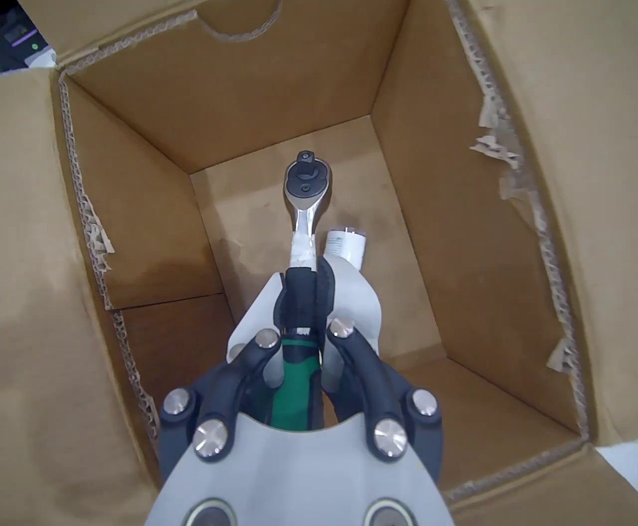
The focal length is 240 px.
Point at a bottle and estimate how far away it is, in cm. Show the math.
Position in the image: (345, 246)
Edges: (325, 243), (364, 251)
Apparent size = sqrt((364 - 325)^2 + (251 - 243)^2) = 40 px
True size: about 3.8 cm
Depth = focal length * true size / apparent size = 240 * 3.8 / 40 = 22.8 cm
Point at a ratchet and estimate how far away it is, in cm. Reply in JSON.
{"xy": [304, 199], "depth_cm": 13.9}
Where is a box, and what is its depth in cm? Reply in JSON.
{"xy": [278, 90], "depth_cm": 18.8}
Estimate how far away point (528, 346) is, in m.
0.140
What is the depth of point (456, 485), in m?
0.118
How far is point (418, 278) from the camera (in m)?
0.259
